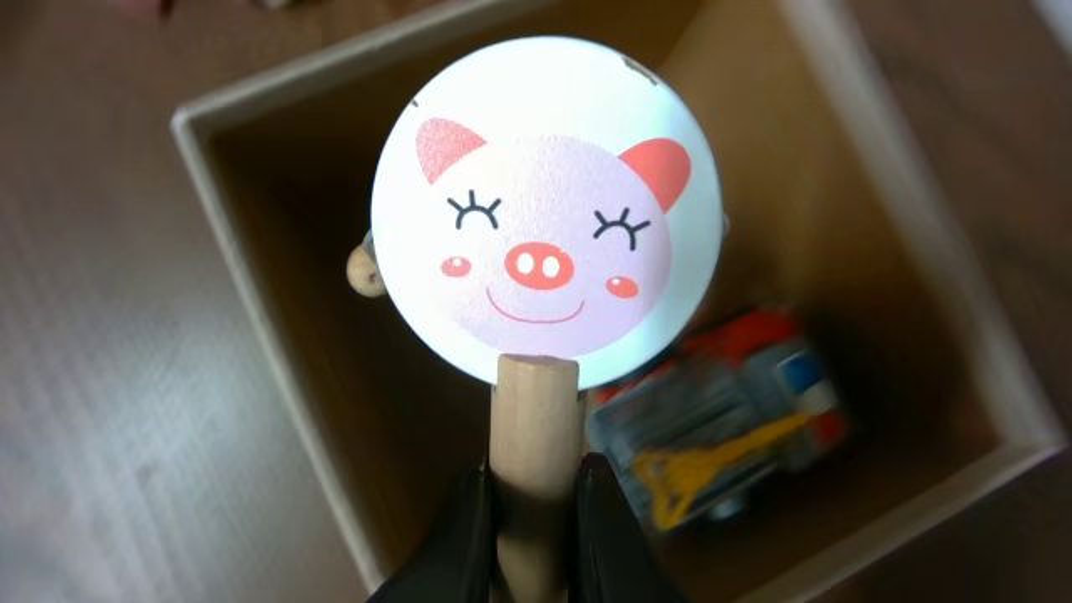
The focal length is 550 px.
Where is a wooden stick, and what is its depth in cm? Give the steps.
Pixel: (538, 409)
Edges: (496, 478), (573, 481)
Span in the image = sqrt((573 - 496)^2 + (481 - 478)^2) = 77 px
Real span ≈ 1.2 cm
Distance = focal length * real span / span in the image = 550 * 1.2 / 77 = 8.6 cm
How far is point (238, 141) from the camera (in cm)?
15.6
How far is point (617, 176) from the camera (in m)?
0.076
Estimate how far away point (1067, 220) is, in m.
0.279
